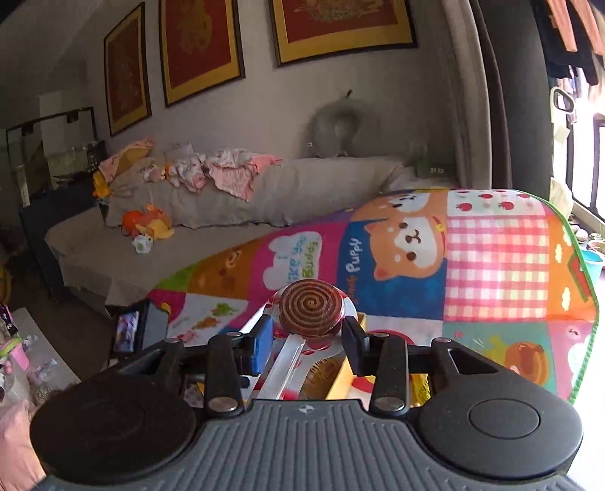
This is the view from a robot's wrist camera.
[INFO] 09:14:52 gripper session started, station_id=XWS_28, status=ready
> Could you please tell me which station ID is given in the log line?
The station ID in the log line is XWS_28.
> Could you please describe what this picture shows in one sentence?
A black gripper is in front of a brown spiral lollipop in a living room, with a colourful cartoon-patterned mat, a sofa with clothes on it and framed pictures on the wall behind.
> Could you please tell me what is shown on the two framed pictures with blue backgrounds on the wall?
The framed pictures on the wall actually have red backgrounds with gold-coloured designs, and three of them are visible.
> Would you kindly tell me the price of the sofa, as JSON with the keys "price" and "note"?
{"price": null, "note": "The price of the sofa can't be told from the photo."}
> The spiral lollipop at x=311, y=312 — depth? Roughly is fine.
about 14 cm
